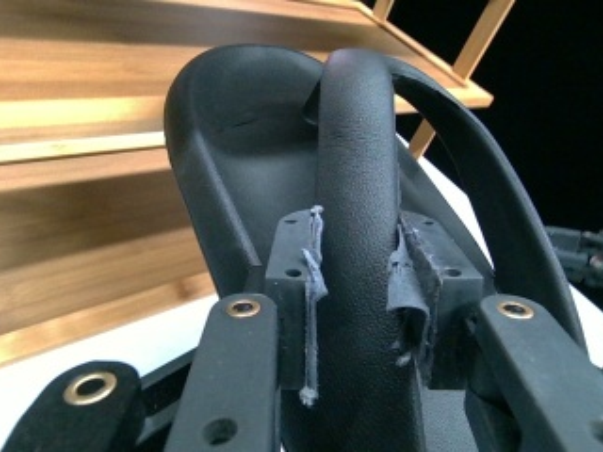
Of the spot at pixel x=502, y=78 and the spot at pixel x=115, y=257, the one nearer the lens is the spot at pixel x=115, y=257.
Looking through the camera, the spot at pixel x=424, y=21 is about one hundred forty-five centimetres away.
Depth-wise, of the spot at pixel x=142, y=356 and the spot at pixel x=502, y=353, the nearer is the spot at pixel x=502, y=353.
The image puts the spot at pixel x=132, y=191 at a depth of forty-three centimetres.
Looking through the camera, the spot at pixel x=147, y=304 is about thirty-four centimetres away.
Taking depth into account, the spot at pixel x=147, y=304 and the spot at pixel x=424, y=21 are one hundred forty-eight centimetres apart.
